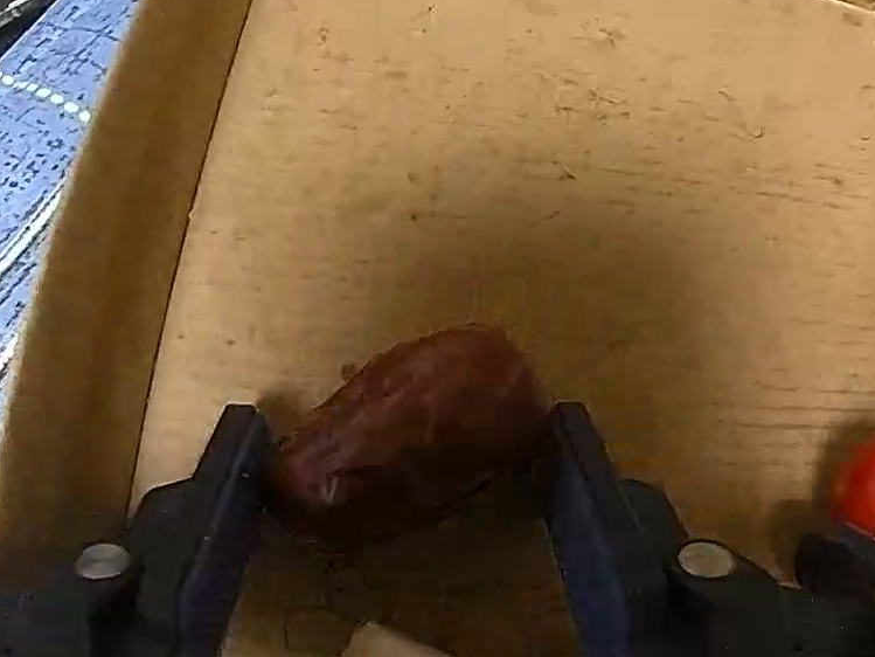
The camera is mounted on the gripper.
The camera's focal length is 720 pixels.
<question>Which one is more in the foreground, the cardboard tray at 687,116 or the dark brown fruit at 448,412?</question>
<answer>It looks like the dark brown fruit is nearer.</answer>
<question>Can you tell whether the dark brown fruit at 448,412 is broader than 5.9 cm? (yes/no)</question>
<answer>No</answer>
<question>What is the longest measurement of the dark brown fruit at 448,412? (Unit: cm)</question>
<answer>About 4.5 cm.</answer>
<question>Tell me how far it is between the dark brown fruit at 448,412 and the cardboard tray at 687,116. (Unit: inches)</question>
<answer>~4.0 in</answer>
